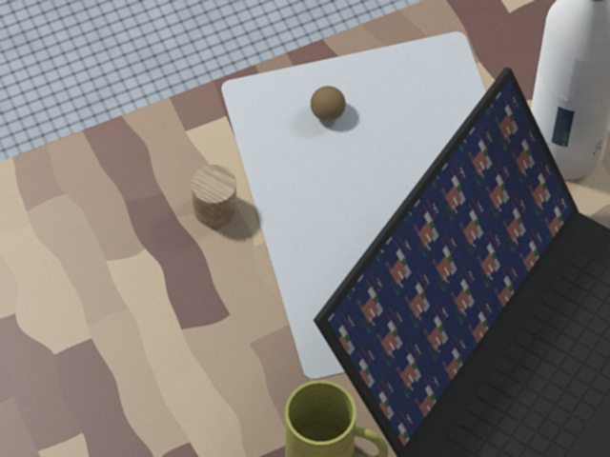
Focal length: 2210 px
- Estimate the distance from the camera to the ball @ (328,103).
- Approx. 2.45 meters
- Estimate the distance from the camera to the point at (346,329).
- Approx. 2.16 meters
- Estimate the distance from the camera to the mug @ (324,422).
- Approx. 2.28 meters
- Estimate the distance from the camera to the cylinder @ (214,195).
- Approx. 2.37 meters
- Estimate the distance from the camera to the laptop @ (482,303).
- Approx. 2.31 meters
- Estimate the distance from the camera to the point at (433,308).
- Approx. 2.25 meters
